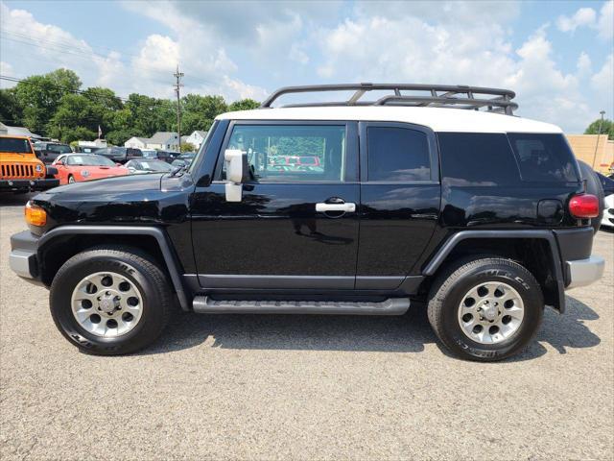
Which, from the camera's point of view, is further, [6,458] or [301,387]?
[301,387]

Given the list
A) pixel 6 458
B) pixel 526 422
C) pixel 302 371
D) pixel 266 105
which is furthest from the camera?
pixel 266 105

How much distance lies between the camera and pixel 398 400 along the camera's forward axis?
8.17ft

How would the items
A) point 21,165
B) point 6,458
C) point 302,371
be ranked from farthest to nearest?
1. point 21,165
2. point 302,371
3. point 6,458

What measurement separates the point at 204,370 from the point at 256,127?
1.87 m

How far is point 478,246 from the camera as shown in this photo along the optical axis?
10.2ft

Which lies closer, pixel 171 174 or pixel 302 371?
pixel 302 371

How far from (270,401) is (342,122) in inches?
81.5

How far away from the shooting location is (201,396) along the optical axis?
2.47m

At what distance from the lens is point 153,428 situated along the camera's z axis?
2.18m

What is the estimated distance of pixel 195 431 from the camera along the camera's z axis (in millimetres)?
2160

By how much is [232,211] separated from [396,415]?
5.83 feet

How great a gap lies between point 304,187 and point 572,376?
95.5 inches

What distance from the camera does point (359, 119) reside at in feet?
9.70

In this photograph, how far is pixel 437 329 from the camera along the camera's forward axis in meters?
2.99

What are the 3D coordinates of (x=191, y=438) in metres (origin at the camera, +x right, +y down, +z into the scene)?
(-0.64, 1.15, 2.11)

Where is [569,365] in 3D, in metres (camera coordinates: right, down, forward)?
(2.04, 1.05, 2.96)

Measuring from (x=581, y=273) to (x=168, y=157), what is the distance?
35.9 meters

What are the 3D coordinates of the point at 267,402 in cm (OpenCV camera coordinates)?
(-25, 110, 243)

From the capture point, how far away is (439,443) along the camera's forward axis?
213 cm

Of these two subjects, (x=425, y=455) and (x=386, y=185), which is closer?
(x=425, y=455)

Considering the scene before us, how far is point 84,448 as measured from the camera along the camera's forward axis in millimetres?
2018

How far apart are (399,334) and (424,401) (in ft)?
3.15
